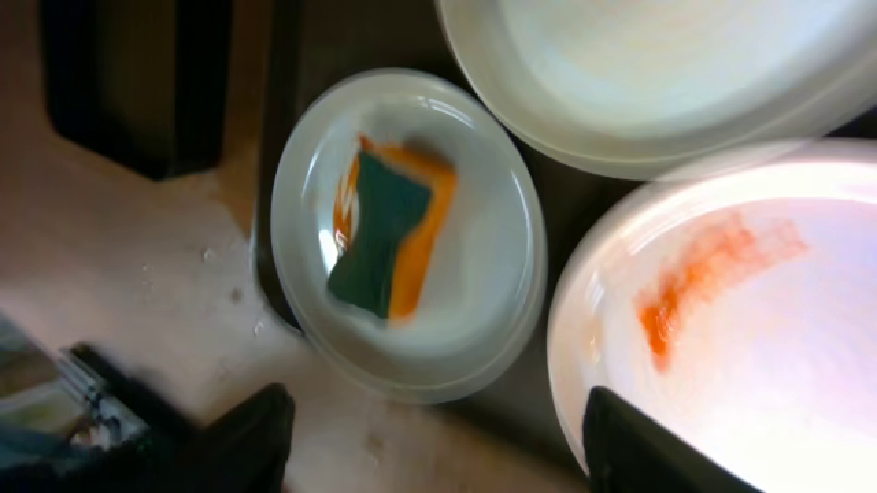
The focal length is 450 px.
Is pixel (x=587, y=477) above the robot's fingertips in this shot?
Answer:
no
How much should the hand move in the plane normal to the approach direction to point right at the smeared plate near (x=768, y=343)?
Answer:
14.4 cm right and 4.7 cm down
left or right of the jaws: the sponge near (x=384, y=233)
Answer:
left
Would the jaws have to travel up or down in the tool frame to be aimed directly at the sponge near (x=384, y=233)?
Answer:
down
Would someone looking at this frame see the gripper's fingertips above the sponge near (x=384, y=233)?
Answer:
no
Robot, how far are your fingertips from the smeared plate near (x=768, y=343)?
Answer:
17.4 cm
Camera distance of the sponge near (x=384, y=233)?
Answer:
24.4 cm
